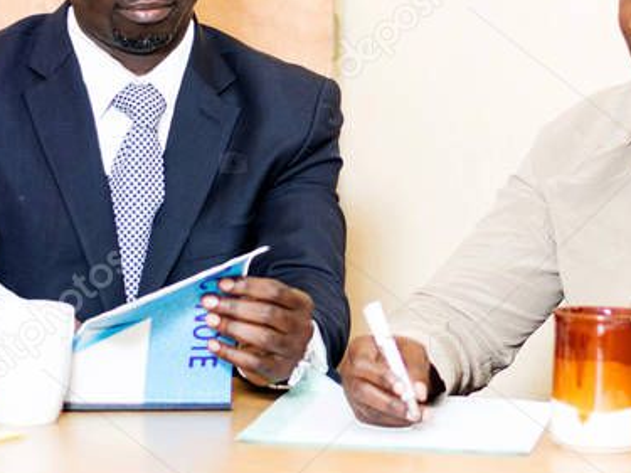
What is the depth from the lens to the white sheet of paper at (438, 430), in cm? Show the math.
Opposite edges: (265, 409), (547, 426)
Actual span across the line of sight ≈ 31.2 cm
Span in the image = √((547 − 265)² + (426 − 409)²) = 283 px
Focal length ≈ 1830 px
Depth = focal length × actual span / span in the image = 1830 × 31.2 / 283 = 201.8 cm
